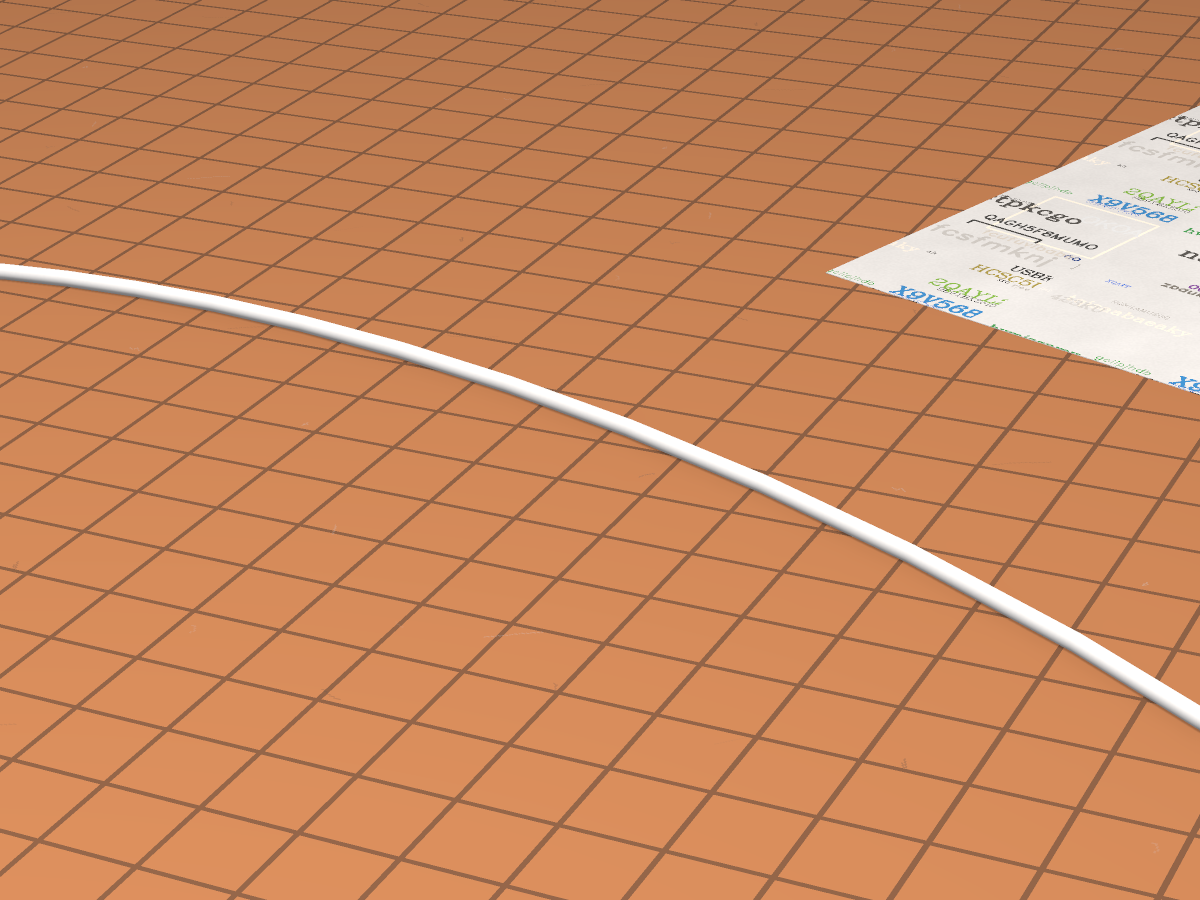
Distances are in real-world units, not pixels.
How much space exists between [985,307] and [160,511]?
0.23 m

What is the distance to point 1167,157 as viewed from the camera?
867 mm

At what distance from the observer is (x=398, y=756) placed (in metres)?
0.58

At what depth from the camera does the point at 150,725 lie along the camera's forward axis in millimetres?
592

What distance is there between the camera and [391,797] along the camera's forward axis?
566mm

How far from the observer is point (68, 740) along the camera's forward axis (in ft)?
1.93

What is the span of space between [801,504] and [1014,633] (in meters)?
0.07

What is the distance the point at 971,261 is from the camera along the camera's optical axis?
0.80m

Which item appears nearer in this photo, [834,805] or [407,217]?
[834,805]

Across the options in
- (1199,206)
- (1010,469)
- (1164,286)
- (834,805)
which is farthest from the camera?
(1199,206)

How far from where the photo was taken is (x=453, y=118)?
91.6 centimetres

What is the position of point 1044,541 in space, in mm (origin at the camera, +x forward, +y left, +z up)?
(653, -98, -20)

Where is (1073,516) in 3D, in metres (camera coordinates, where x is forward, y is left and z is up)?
(0.663, -0.106, -0.015)

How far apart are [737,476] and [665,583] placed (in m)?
0.05

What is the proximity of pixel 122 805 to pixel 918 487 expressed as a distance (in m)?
0.21

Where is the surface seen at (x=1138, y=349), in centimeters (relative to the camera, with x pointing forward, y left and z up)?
(74.4, -13.5, 2.5)

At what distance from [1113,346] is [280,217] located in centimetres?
24.4

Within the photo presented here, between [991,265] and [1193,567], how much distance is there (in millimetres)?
175

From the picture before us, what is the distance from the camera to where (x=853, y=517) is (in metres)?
0.66

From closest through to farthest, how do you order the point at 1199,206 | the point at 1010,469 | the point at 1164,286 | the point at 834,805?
the point at 834,805
the point at 1010,469
the point at 1164,286
the point at 1199,206

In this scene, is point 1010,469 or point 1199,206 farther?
point 1199,206

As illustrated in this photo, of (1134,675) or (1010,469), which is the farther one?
(1010,469)

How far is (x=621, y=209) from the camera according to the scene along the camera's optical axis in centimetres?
84.2
